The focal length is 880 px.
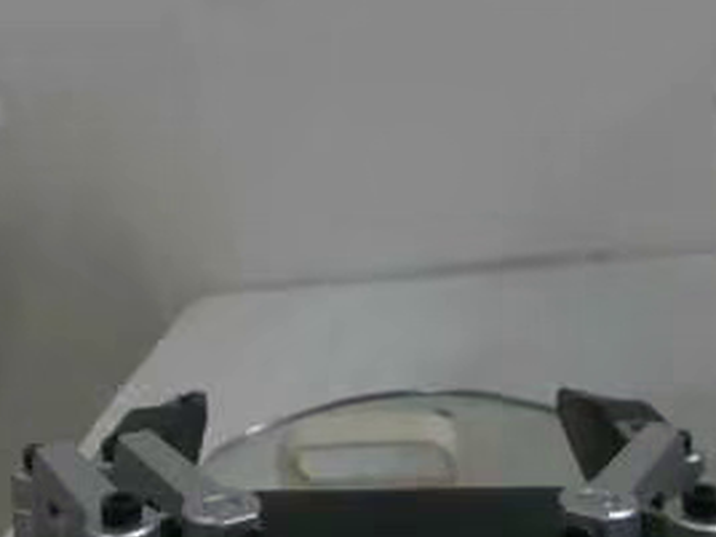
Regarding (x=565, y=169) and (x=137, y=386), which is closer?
(x=137, y=386)

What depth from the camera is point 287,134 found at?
72.6 cm

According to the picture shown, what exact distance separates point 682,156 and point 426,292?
22.7cm

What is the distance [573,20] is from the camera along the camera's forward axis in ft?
2.158

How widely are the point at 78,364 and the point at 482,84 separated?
0.463m

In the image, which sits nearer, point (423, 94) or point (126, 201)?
point (423, 94)

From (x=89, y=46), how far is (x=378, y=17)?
0.814 feet

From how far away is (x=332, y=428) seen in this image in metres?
0.406

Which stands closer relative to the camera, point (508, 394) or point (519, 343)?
point (508, 394)

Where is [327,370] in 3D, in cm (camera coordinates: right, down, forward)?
(-2.1, 6.9, 61.0)

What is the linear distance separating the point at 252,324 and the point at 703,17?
16.38 inches

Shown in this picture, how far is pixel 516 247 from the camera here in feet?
2.396

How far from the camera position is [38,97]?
0.751m

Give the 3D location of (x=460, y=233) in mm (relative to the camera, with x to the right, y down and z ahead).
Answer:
(85, -30, 734)

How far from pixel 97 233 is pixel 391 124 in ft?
0.943

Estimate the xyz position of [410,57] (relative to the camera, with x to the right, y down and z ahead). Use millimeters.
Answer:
(41, -167, 688)

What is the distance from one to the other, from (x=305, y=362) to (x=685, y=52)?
36.5 centimetres

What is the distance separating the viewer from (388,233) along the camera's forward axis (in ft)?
2.441

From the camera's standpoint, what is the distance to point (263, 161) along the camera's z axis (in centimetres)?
73.9

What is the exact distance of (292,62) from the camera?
70.4cm

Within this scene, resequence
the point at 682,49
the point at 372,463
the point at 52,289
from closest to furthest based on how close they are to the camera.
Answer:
the point at 372,463
the point at 682,49
the point at 52,289

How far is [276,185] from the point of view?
2.444 feet

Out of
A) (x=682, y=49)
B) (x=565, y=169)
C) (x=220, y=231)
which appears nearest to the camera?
(x=682, y=49)
